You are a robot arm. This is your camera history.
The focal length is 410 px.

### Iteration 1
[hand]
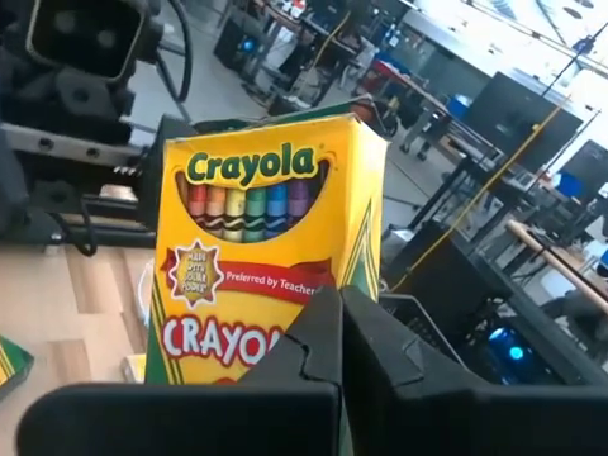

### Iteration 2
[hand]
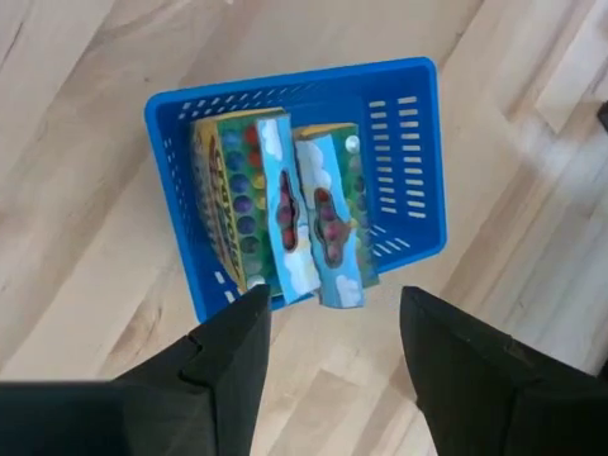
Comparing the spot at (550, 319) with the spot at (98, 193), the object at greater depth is the spot at (550, 319).
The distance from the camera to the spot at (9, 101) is 7.8 inches.
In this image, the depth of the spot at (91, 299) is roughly 9.1 inches.
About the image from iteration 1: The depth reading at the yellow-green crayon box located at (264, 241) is 5.0 inches.
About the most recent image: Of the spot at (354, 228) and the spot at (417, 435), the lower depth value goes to the spot at (354, 228).
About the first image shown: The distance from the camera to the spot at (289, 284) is 4.7 inches.
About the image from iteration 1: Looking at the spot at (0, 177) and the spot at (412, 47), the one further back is the spot at (412, 47).
